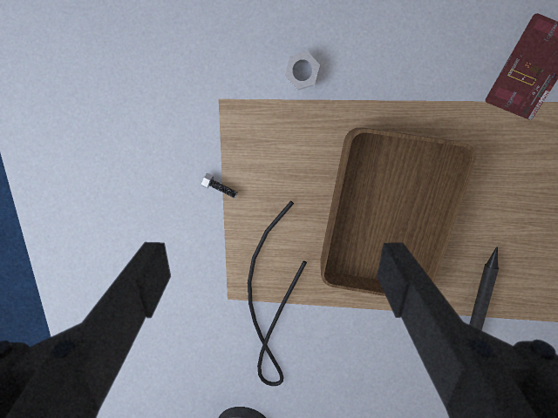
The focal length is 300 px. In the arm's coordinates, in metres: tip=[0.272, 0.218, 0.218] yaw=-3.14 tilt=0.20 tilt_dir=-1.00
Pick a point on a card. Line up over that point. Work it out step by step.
Card: pixel (528, 70)
Going straight down, the gripper lands at: (297, 163)
Offset right in the picture: about 0.228 m
Offset up in the picture: about 0.099 m
Picture right, in the arm's axes = (cos(yaw), sin(yaw)) = (cos(-3.14), sin(-3.14)) = (-1.000, -0.002)
Picture up, in the arm's axes = (-sin(yaw), cos(yaw)) = (0.002, -1.000)
Move = offset right * picture right + offset up * picture up = 0.228 * (-1.000, -0.002) + 0.099 * (0.002, -1.000) = (-0.228, -0.099) m
Goal = tip + move = (0.272, 0.218) + (-0.228, -0.099) = (0.044, 0.119) m
Length of the move = sqrt((-0.228)^2 + (-0.099)^2) = 0.249 m
Lined up to begin with (within 0.02 m)? 0.249 >= 0.02, so no
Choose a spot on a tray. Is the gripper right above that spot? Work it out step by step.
Tray: pixel (392, 204)
Going straight down, the gripper lands at: (297, 163)
Offset right in the picture: about 0.112 m
Offset up in the picture: about -0.045 m
Picture right, in the arm's axes = (cos(yaw), sin(yaw)) = (cos(-3.14), sin(-3.14)) = (-1.000, -0.002)
Picture up, in the arm's axes = (-sin(yaw), cos(yaw)) = (0.002, -1.000)
Move = offset right * picture right + offset up * picture up = 0.112 * (-1.000, -0.002) + (-0.045) * (0.002, -1.000) = (-0.112, 0.045) m
Goal = tip + move = (0.272, 0.218) + (-0.112, 0.045) = (0.160, 0.263) m
Length of the move = sqrt((-0.112)^2 + 0.045^2) = 0.121 m
Lined up (within 0.02 m)? 0.121 >= 0.02, so no
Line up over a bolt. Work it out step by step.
Bolt: pixel (217, 185)
Going straight down, the gripper lands at: (297, 163)
Offset right in the picture: about -0.095 m
Offset up in the picture: about -0.028 m
Picture right, in the arm's axes = (cos(yaw), sin(yaw)) = (cos(-3.14), sin(-3.14)) = (-1.000, -0.002)
Picture up, in the arm's axes = (-sin(yaw), cos(yaw)) = (0.002, -1.000)
Move = offset right * picture right + offset up * picture up = -0.095 * (-1.000, -0.002) + (-0.028) * (0.002, -1.000) = (0.095, 0.028) m
Goal = tip + move = (0.272, 0.218) + (0.095, 0.028) = (0.367, 0.246) m
Length of the move = sqrt(0.095^2 + 0.028^2) = 0.099 m
Lined up to begin with (within 0.02 m)? 0.099 >= 0.02, so no
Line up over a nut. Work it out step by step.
Nut: pixel (297, 60)
Going straight down, the gripper lands at: (297, 163)
Offset right in the picture: about -0.003 m
Offset up in the picture: about 0.107 m
Picture right, in the arm's axes = (cos(yaw), sin(yaw)) = (cos(-3.14), sin(-3.14)) = (-1.000, -0.002)
Picture up, in the arm's axes = (-sin(yaw), cos(yaw)) = (0.002, -1.000)
Move = offset right * picture right + offset up * picture up = -0.003 * (-1.000, -0.002) + 0.107 * (0.002, -1.000) = (0.003, -0.107) m
Goal = tip + move = (0.272, 0.218) + (0.003, -0.107) = (0.275, 0.111) m
Length of the move = sqrt(0.003^2 + (-0.107)^2) = 0.107 m
Lined up to begin with (within 0.02 m)? 0.107 >= 0.02, so no
